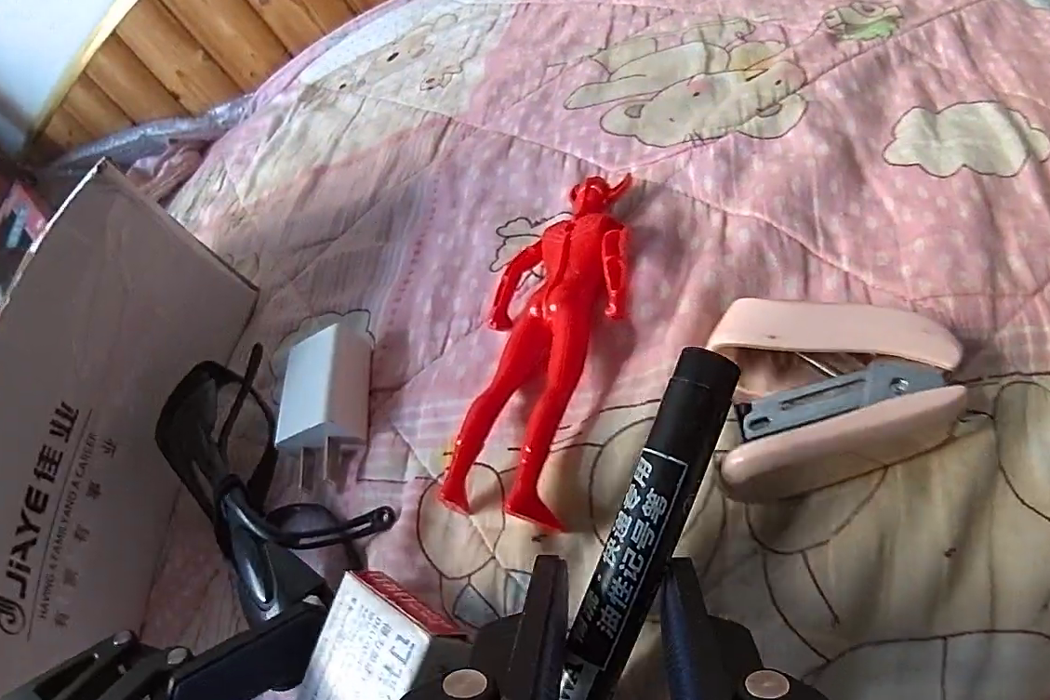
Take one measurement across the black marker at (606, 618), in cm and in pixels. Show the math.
Real size ≈ 1.3 cm
Edge pixels: (580, 608), (638, 632)
Size in pixels = √((638 − 580)² + (632 − 608)²) = 63 px
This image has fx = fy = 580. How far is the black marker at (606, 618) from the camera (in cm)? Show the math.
Depth = focal length × real size ÷ size in pixels = 580 × 1.3 ÷ 63 = 12.0 cm
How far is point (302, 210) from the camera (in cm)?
28.4
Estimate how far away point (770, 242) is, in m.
0.158
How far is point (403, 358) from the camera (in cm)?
19.4
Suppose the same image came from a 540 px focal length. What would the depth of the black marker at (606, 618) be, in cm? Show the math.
Depth = focal length × real size ÷ size in pixels = 540 × 1.3 ÷ 63 = 11.1 cm
